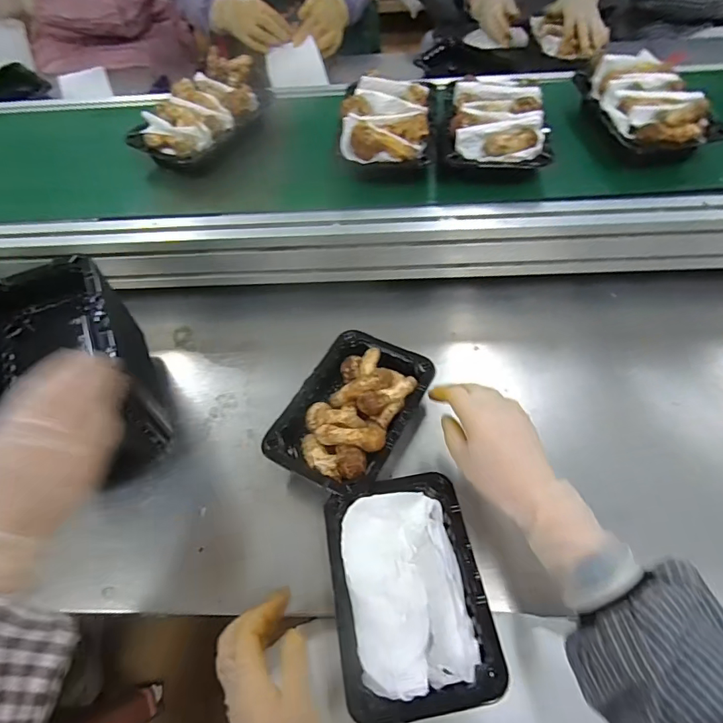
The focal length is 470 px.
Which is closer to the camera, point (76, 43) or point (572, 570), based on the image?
point (572, 570)

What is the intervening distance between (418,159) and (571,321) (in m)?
0.312

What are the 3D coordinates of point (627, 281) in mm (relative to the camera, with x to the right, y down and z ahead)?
(359, -109, 635)

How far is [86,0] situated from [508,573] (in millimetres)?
1540

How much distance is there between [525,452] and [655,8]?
4.767 feet

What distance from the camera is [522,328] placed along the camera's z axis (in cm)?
69.0

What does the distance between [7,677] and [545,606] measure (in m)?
0.405

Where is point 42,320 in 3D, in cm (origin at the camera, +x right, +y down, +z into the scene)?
(-34.4, -4.4, 50.7)

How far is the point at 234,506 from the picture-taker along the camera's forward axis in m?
0.506

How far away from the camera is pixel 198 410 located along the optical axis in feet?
1.871

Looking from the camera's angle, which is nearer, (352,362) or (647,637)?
(647,637)

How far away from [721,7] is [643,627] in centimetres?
149.2

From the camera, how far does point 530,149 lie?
0.564 m

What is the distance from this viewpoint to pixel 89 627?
0.885 metres

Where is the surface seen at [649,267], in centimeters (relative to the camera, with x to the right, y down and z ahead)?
(38.1, -12.4, 62.2)

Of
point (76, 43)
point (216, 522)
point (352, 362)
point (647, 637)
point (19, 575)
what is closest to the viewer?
point (647, 637)

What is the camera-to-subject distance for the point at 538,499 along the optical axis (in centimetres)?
35.4

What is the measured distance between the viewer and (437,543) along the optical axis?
44.3 cm

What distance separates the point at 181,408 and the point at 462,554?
1.207 ft

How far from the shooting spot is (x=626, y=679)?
28.9cm

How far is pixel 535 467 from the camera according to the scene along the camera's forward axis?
375 millimetres

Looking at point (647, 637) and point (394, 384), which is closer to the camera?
point (647, 637)

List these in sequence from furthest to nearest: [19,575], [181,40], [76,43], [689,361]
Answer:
[181,40], [76,43], [689,361], [19,575]
